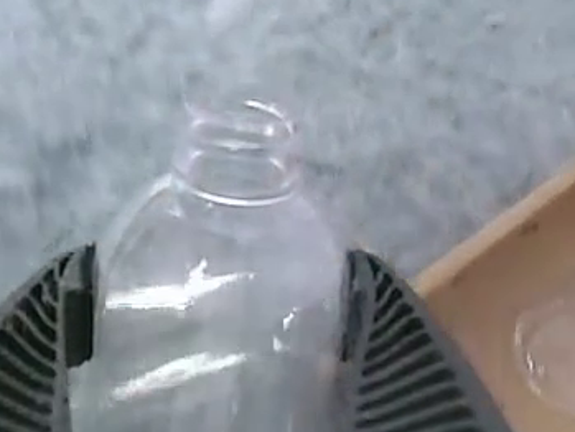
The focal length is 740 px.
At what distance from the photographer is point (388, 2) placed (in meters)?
0.299

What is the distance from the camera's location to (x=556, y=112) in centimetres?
30.0

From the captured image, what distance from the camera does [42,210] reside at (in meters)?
0.230

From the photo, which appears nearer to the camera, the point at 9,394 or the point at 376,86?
the point at 9,394

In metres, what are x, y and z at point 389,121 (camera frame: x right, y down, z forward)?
(0.038, -0.035, 0.276)

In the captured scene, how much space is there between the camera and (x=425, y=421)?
95 millimetres

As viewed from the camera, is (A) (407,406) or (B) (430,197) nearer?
(A) (407,406)

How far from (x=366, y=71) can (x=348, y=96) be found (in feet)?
0.048

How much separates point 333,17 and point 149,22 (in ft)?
0.240

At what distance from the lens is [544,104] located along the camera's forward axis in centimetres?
30.1

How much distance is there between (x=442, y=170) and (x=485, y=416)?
187 millimetres

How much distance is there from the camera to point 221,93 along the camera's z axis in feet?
0.863

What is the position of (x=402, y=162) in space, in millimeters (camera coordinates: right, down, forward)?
(42, -19, 271)

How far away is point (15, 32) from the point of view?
9.93 inches

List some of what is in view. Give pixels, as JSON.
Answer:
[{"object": "uncapped bottle", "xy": [206, 378]}]

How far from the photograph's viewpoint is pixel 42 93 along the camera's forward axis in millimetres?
245
